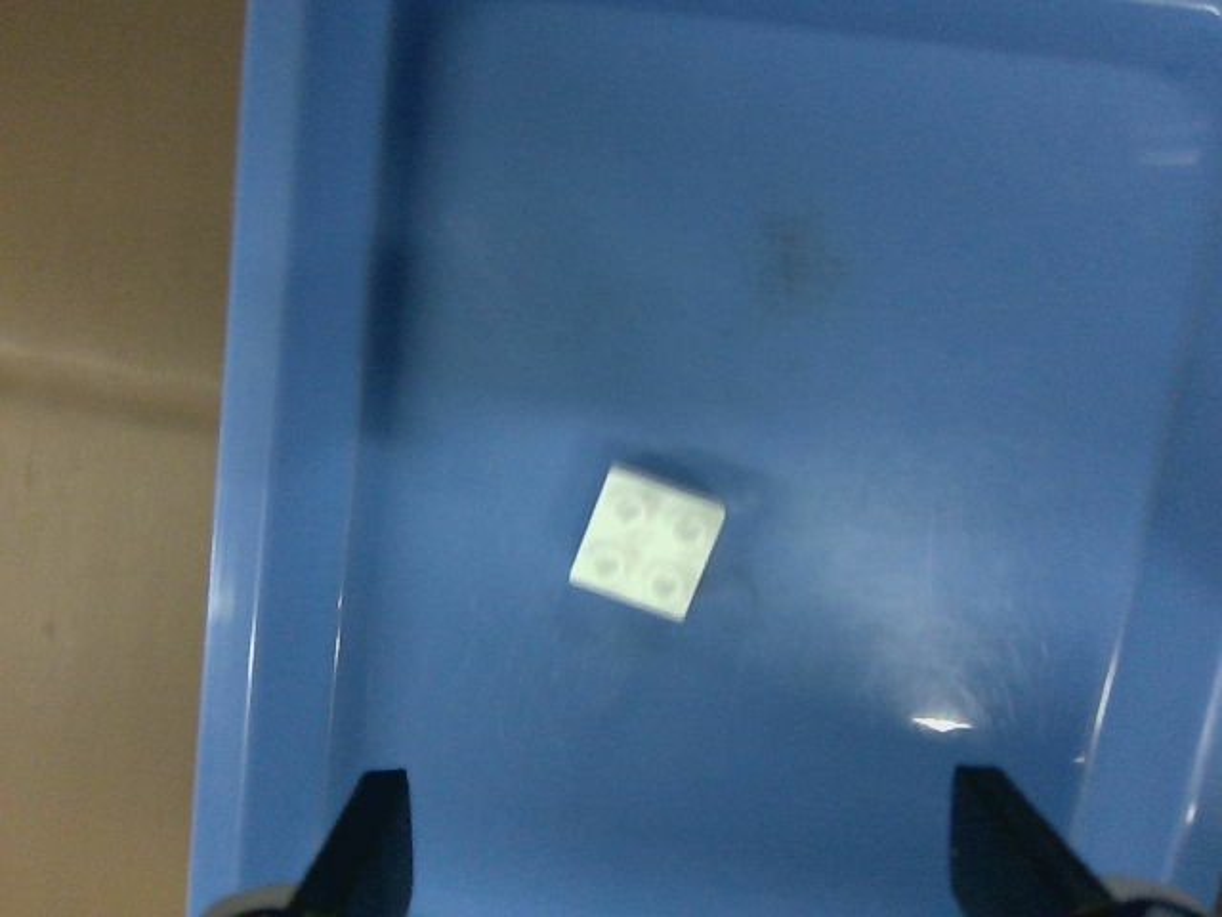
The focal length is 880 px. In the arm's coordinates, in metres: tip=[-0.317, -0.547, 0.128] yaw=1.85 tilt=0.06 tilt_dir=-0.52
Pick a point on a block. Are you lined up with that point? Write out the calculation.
Block: at (650, 541)
Where the gripper would land: (672, 597)
Error right in the image: about -0.006 m
Error up in the image: about 0.017 m
Image right, in the arm's axes = (cos(yaw), sin(yaw)) = (cos(1.85), sin(1.85)) = (-0.276, 0.961)
Image up, in the arm's axes = (-sin(yaw), cos(yaw)) = (-0.961, -0.276)
Move = error right * image right + error up * image up = -0.006 * (-0.276, 0.961) + 0.017 * (-0.961, -0.276) = (-0.015, -0.010) m
Goal = tip + move = (-0.317, -0.547) + (-0.015, -0.010) = (-0.332, -0.557) m
Length of the move = sqrt((-0.015)^2 + (-0.010)^2) = 0.018 m
Lined up (within 0.02 m)? 0.018 < 0.02, so yes
